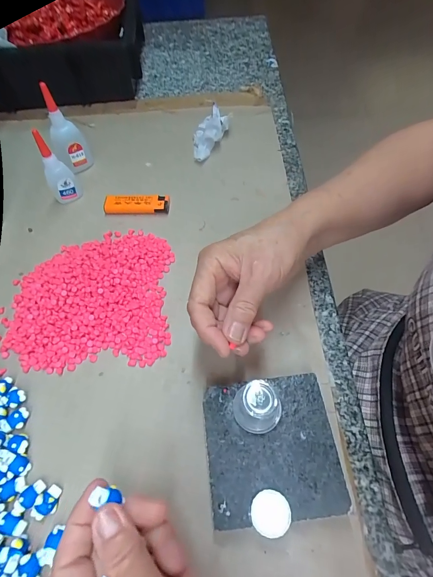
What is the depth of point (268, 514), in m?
0.215
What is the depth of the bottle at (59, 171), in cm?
37.8
